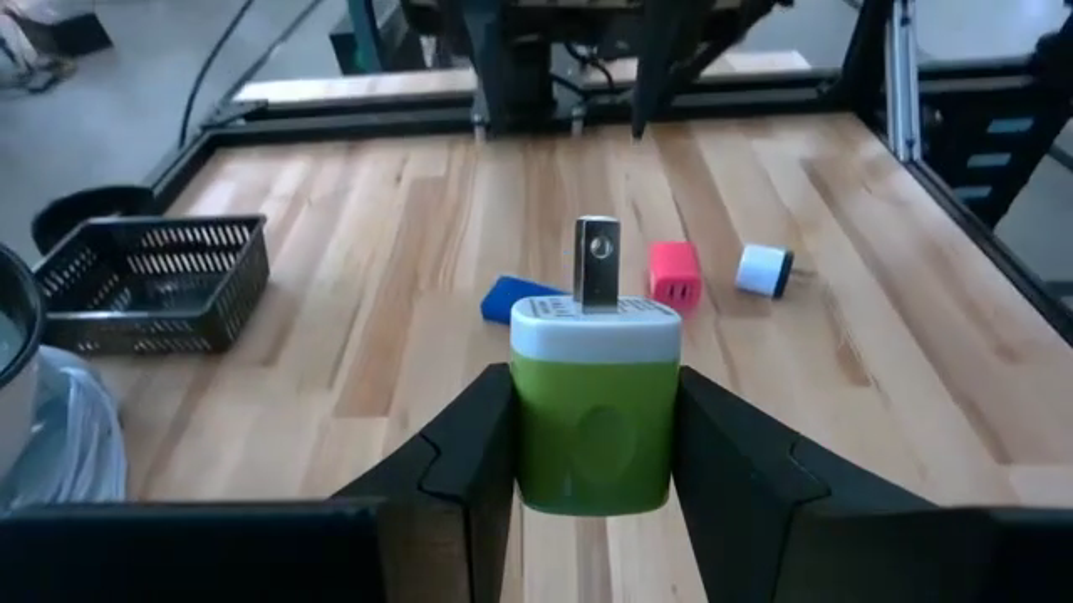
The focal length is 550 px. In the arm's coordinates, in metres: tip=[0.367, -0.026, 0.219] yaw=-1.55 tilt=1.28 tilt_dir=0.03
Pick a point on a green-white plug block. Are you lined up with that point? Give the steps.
Green-white plug block: pixel (596, 411)
Spot straight below the gripper: (589, 400)
Gap right in the image ≈ -0.001 m
Gap up in the image ≈ -0.017 m
Image right, in the arm's axes = (cos(yaw), sin(yaw)) = (cos(-1.55), sin(-1.55)) = (0.021, -1.000)
Image up, in the arm's axes = (-sin(yaw), cos(yaw)) = (1.000, 0.021)
Move = gap right · image right + gap up · image up = -0.001 · (0.021, -1.000) + (-0.017) · (1.000, 0.021) = (-0.017, 0.001) m
New position = tip + move = (0.367, -0.026) + (-0.017, 0.001) = (0.350, -0.025) m
Length of the move = √((-0.017)² + 0.001²) = 0.017 m
Lined up (within 0.02 m)? 0.017 < 0.02, so yes
